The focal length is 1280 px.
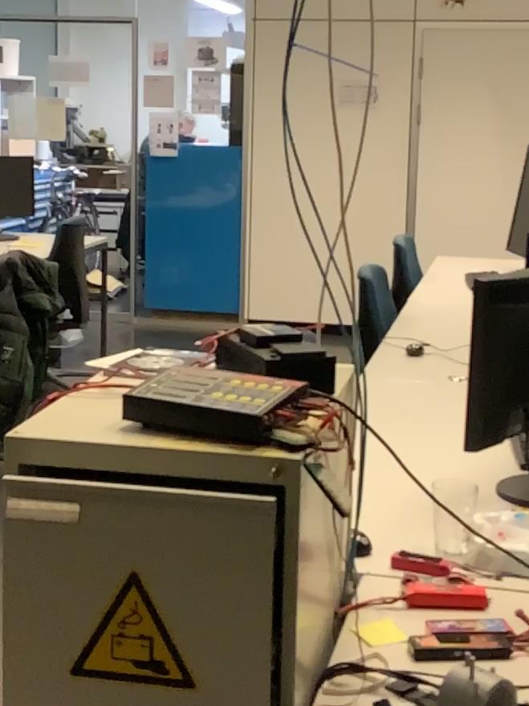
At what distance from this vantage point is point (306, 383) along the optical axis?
2.00 metres

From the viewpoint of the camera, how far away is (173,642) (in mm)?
1681

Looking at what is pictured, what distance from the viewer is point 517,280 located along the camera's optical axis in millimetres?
2673

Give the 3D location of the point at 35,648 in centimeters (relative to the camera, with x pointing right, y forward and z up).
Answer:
(-30, 172, -39)

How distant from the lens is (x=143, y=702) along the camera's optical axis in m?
1.71

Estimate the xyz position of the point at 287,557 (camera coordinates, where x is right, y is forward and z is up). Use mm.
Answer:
(32, 1735, -273)

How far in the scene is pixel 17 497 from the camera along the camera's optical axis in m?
1.72

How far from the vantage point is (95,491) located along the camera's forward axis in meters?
1.68

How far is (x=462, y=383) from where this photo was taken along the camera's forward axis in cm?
261

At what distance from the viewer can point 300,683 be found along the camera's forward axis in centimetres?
185

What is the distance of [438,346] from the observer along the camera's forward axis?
2585 mm
